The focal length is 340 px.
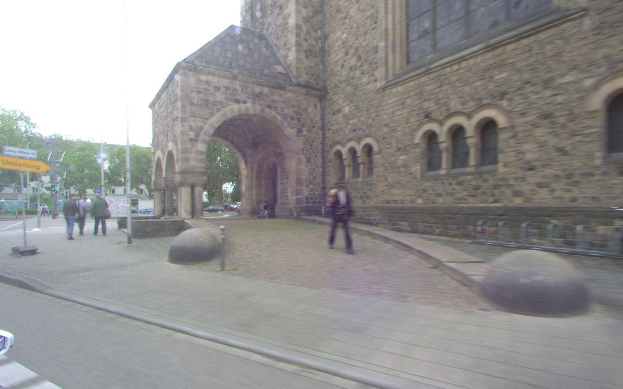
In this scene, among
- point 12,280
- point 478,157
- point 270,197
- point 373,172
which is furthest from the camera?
point 270,197

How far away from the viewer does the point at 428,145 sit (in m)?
12.8

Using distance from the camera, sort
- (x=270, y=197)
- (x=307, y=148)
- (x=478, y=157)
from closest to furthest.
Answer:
(x=478, y=157)
(x=307, y=148)
(x=270, y=197)

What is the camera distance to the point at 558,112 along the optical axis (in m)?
8.93

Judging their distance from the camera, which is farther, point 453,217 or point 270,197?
point 270,197

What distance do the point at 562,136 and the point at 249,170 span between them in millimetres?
16236

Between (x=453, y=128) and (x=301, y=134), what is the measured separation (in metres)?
7.48

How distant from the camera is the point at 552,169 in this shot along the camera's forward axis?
901 centimetres

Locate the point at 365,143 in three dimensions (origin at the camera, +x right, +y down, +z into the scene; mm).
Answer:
(2370, -2197, 15034)

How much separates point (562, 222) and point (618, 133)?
2.39 m

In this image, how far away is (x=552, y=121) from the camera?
906 cm

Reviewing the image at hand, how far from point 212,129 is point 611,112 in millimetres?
13037

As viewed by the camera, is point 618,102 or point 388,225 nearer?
point 618,102

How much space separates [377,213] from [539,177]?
20.4 feet

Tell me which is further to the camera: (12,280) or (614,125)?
(614,125)

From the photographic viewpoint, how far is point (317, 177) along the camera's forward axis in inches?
682

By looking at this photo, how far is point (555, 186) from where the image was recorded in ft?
29.3

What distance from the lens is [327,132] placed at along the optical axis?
17.4m

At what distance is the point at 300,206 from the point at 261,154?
5.00m

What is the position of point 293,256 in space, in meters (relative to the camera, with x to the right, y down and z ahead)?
(-0.46, 1.49, 8.32)

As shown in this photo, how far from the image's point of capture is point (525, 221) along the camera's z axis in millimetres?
9406

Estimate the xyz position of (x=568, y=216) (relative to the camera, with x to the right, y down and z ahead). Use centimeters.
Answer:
(657, 53, 860)

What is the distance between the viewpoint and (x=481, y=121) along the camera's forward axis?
10.7 m
